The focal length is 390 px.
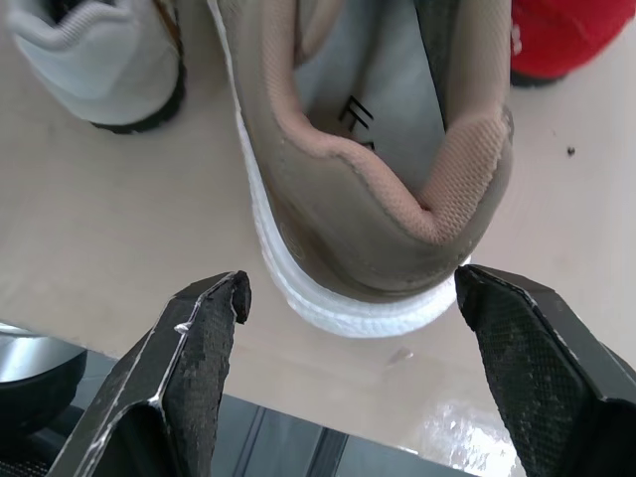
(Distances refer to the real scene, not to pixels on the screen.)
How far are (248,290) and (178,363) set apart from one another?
4.4 centimetres

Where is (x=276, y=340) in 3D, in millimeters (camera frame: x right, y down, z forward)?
(-18, 47, 187)

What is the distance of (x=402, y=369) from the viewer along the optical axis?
189mm

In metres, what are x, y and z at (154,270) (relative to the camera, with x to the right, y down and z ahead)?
(-0.078, 0.014, 0.190)

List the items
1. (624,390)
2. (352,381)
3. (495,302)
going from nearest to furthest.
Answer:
(624,390)
(495,302)
(352,381)

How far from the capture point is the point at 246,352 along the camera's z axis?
7.35 inches

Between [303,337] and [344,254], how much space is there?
0.338ft

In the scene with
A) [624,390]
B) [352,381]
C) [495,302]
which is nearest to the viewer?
[624,390]

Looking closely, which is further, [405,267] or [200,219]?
[200,219]

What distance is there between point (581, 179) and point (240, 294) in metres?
0.19

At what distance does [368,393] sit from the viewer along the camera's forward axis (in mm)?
188

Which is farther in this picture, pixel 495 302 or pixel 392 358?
pixel 392 358

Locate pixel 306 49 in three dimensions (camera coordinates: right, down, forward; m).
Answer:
(-0.002, -0.046, 0.093)

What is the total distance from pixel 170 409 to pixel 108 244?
154mm

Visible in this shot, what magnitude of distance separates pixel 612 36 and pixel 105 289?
27.3cm

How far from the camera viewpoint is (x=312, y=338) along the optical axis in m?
0.19

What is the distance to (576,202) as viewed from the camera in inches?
7.67

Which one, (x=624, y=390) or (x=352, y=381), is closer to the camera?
(x=624, y=390)

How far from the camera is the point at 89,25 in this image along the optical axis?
0.458 feet

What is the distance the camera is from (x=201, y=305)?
0.08m

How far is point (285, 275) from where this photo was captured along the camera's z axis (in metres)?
0.18

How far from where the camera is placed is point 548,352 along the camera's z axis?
66mm
